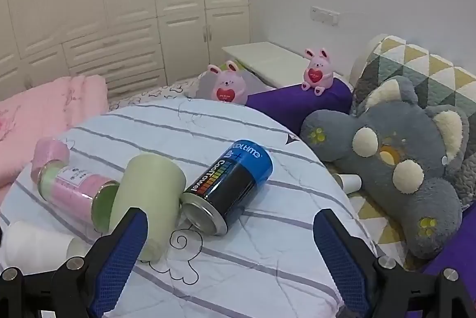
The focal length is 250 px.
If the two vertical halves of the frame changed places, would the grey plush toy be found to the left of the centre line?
Yes
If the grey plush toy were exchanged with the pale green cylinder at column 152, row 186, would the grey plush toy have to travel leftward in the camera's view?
Yes
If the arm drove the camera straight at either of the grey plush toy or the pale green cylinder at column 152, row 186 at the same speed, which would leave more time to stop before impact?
The grey plush toy
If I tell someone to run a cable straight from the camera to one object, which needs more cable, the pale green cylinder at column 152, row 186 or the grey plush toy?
The grey plush toy
